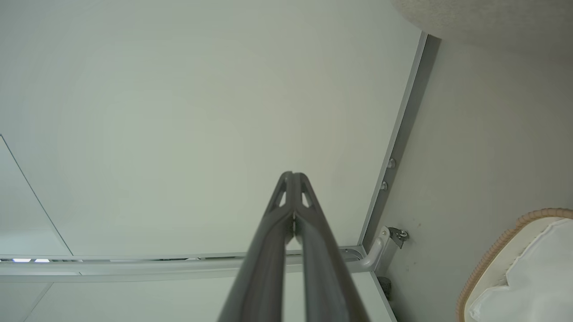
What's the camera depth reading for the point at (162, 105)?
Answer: 59.0 cm from the camera.
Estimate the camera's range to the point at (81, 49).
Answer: Depth: 50.2 cm.
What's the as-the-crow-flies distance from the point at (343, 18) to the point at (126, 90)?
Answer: It comes to 58.2 cm.
